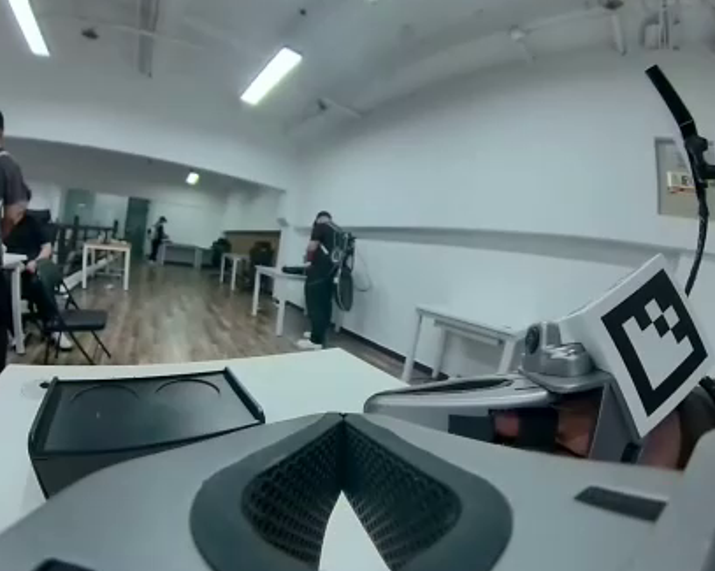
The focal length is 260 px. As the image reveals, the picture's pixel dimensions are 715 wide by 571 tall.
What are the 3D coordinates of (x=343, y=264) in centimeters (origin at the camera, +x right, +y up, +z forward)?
(-15.9, 24.3, 303.0)

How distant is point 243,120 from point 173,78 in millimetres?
1288

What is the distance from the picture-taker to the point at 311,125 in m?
3.816

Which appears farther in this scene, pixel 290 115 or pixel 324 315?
pixel 290 115

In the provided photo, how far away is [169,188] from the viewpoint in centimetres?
460.0

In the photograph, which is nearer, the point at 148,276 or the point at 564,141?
the point at 564,141

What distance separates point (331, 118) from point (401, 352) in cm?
341.9

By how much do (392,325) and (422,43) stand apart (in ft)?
9.906

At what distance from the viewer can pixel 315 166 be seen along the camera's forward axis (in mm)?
4079

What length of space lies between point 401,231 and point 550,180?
1.563 metres

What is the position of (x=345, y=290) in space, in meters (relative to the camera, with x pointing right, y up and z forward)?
(-0.143, -0.062, 3.118)

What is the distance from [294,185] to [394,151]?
227.8 centimetres

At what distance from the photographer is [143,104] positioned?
2.686m

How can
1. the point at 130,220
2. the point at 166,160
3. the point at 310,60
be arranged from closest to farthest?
the point at 310,60
the point at 166,160
the point at 130,220

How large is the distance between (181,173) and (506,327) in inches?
242.90

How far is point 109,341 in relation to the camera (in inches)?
69.63

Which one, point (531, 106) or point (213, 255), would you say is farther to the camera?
point (213, 255)

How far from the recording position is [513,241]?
205.3 cm

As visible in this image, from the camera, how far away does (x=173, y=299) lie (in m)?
3.502

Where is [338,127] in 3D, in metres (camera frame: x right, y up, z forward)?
(-0.270, 2.412, 3.683)

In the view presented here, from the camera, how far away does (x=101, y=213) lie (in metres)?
3.911

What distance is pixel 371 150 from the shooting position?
3181 mm

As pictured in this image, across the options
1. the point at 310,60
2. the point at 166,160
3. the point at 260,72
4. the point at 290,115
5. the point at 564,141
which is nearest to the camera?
the point at 564,141
